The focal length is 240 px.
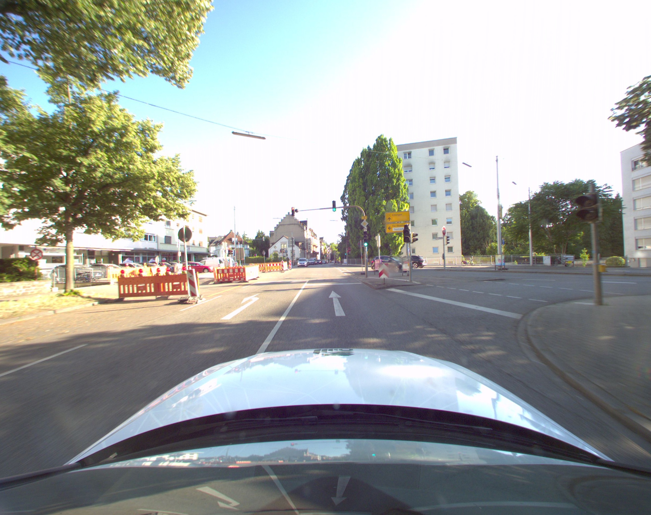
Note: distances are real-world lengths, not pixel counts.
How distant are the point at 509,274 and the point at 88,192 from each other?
2464 cm

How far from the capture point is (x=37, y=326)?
685cm

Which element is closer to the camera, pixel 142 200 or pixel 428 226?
pixel 142 200

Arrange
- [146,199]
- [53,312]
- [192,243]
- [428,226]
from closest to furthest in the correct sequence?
[53,312] < [146,199] < [428,226] < [192,243]

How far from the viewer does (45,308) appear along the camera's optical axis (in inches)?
347

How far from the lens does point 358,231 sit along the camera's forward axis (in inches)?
1774

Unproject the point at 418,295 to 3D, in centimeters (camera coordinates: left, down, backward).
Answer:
(-352, 155, -973)

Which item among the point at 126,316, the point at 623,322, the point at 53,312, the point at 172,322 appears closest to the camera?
the point at 623,322

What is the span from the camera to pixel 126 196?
10.7 metres

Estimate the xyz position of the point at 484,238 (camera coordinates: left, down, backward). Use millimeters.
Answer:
(-45009, -5120, -71182)

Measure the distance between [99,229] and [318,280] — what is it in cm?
1275

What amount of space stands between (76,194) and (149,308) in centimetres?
755

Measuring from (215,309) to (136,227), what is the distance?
11.1 m

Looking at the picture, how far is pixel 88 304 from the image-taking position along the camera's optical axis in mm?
9846

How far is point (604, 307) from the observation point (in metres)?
6.43

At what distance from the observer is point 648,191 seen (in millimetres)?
32503

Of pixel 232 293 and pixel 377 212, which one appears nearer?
pixel 232 293

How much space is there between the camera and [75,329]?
621 cm

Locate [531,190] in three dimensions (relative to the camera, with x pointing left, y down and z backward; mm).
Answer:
(-23591, -7558, -28572)

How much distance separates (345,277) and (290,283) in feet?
16.2

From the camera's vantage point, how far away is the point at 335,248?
76418mm

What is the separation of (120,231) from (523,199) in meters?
39.7

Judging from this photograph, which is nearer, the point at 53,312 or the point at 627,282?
the point at 53,312
